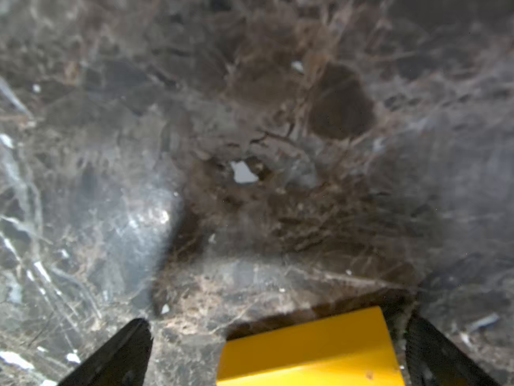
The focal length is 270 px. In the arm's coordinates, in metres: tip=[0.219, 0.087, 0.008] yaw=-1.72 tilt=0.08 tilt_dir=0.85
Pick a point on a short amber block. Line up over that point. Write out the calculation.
Short amber block: pixel (313, 363)
Spot straight below the gripper: (276, 329)
Gap right in the picture ≈ 0.013 m
Gap up in the picture ≈ 0.001 m
Picture right, in the arm's axes = (cos(yaw), sin(yaw)) = (cos(-1.72), sin(-1.72)) = (-0.149, -0.989)
Picture up, in the arm's axes = (-sin(yaw), cos(yaw)) = (0.989, -0.149)
Move = gap right × picture right + gap up × picture up = 0.013 × (-0.149, -0.989) + 0.001 × (0.989, -0.149) = (-0.001, -0.013) m
Target = tip + move = (0.219, 0.087) + (-0.001, -0.013) = (0.218, 0.074) m
Length of the move = √((-0.001)² + (-0.013)²) = 0.013 m
Lined up before the move (within 0.02 m)? 0.013 < 0.02, so yes
